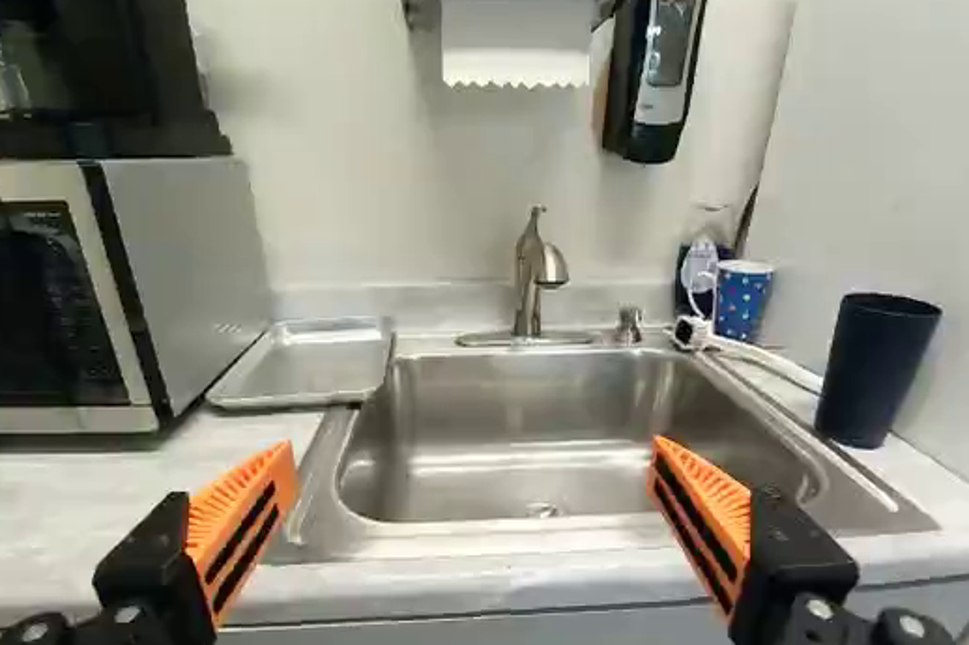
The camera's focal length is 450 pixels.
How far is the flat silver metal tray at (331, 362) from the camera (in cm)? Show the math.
True span: about 24.3 cm
Edges: (233, 367), (390, 360)
Span in pixels = sqrt((390 - 233)^2 + (367 - 360)^2) = 157 px
Distance from the camera = focal length * true span / span in pixels = 450 * 24.3 / 157 = 69.6 cm
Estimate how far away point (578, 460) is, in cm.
81.8
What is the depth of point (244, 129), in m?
0.77
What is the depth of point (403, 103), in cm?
76.9
